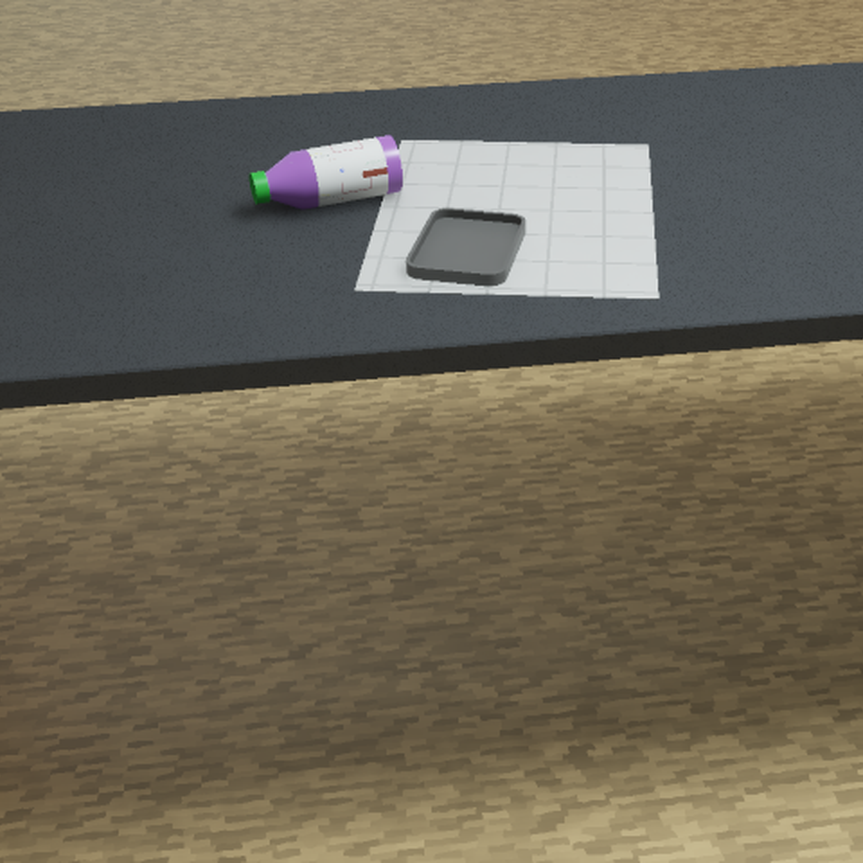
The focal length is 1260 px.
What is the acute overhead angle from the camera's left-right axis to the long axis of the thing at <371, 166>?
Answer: 20°
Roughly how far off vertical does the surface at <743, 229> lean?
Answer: 90°
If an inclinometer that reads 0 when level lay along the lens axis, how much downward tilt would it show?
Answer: 37°
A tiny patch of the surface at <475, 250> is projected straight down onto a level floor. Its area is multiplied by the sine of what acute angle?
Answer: 90°
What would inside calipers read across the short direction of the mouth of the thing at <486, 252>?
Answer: 8.6 cm
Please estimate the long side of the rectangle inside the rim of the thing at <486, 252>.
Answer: 11.3 cm
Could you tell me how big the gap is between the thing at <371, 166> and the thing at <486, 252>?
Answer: 5.8 cm
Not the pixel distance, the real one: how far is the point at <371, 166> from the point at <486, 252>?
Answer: 16.0 cm
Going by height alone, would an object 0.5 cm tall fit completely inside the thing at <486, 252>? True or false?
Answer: true
